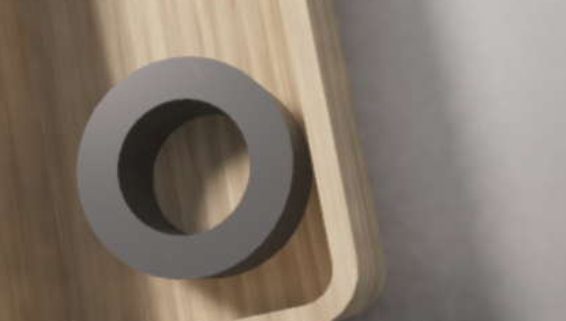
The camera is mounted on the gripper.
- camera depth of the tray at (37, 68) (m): 0.22
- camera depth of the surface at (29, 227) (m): 0.20
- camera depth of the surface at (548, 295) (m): 0.18
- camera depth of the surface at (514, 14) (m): 0.19
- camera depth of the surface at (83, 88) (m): 0.21
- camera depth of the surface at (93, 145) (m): 0.19
